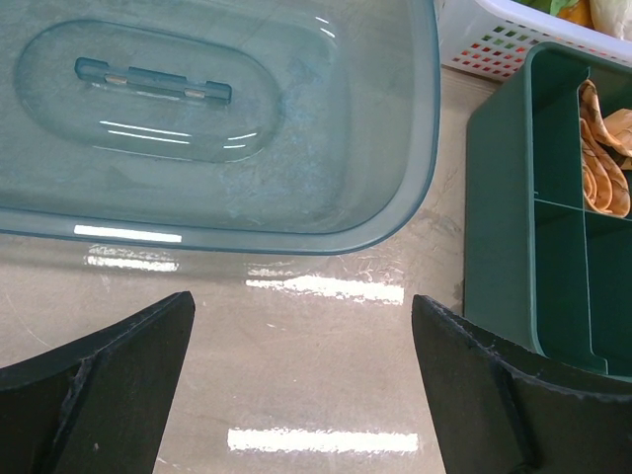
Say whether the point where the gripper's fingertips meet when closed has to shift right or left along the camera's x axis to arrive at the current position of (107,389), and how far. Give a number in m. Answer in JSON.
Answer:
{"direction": "left", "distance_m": 0.042}

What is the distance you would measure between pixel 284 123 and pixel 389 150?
0.087 m

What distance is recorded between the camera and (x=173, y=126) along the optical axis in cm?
27.9

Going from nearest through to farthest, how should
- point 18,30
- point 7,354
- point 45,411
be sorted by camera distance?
point 45,411, point 7,354, point 18,30

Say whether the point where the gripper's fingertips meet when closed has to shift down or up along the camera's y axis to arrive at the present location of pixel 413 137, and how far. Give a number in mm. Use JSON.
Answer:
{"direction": "up", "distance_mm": 89}

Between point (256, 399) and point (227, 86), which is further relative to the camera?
point (227, 86)

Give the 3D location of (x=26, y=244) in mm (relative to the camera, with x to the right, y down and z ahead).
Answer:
(-188, 3, 241)

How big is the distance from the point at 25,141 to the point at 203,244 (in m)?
0.163

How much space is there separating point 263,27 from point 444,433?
32.0cm

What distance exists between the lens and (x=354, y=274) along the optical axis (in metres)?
0.296

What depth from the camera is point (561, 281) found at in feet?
0.947

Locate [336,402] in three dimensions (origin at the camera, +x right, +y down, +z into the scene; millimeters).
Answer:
(10, 116, 273)

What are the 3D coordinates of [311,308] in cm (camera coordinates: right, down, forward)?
(-0.8, 5.0, 28.2)

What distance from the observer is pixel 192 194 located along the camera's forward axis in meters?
0.274

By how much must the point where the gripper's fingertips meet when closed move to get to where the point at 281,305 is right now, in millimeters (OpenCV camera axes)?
(-21, 22, 128)

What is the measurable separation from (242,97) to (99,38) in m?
0.109

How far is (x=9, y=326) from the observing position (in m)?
0.231

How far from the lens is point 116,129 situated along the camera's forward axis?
0.268 m

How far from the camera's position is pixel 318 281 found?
0.941 feet

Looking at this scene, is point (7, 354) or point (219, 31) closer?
point (7, 354)

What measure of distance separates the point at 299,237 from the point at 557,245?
0.213 metres

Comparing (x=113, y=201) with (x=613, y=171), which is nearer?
(x=113, y=201)

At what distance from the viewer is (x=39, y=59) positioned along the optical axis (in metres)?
0.264

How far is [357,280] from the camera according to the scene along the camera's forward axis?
0.295 meters

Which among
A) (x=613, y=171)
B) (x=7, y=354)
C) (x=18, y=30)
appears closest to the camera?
(x=7, y=354)

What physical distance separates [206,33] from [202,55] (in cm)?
2.1

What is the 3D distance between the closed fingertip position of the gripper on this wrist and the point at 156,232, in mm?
90
